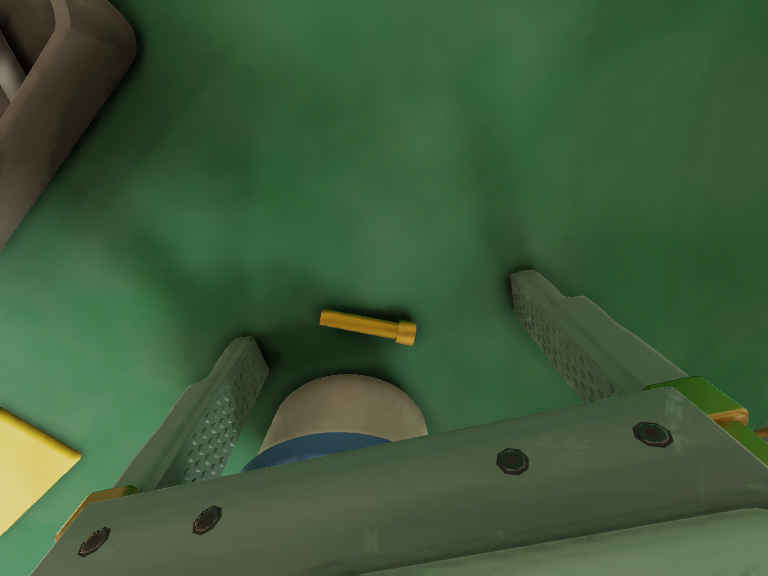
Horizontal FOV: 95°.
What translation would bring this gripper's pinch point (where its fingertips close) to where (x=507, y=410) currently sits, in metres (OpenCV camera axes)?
(0.061, 0.044, 0.020)

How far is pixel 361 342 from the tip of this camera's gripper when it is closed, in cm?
1.3

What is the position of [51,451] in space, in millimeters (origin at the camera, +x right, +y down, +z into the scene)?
(-161, 79, 171)

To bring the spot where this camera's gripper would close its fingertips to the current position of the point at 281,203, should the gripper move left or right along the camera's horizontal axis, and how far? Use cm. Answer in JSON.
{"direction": "left", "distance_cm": 3.8}

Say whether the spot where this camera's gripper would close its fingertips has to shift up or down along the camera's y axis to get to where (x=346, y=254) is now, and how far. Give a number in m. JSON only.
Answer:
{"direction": "up", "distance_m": 0.029}

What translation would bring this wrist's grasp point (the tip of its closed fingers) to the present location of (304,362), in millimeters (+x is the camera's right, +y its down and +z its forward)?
(-35, 18, 7)

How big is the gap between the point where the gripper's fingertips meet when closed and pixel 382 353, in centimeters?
1.5

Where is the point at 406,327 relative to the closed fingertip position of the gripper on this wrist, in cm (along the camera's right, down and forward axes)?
(1.0, 0.0, -0.8)

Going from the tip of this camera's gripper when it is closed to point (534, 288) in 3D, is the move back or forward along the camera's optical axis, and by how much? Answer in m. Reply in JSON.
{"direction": "back", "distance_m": 0.025}

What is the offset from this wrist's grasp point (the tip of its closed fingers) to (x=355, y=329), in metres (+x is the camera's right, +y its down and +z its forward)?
(-0.011, 0.001, -0.008)

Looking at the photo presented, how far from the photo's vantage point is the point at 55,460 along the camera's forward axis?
173mm

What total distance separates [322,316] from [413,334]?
3.8 cm

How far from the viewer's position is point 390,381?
0.164m

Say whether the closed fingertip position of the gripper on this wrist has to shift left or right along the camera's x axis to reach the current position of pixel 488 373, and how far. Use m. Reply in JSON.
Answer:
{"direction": "right", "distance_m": 0.049}

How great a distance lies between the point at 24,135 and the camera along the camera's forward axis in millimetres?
99

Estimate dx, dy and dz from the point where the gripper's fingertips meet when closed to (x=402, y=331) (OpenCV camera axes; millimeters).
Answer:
(8, 2, -9)

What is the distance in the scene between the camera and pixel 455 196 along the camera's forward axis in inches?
5.16

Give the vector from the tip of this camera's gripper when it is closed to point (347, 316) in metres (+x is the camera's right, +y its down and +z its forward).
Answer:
(-0.015, -0.004, -0.008)
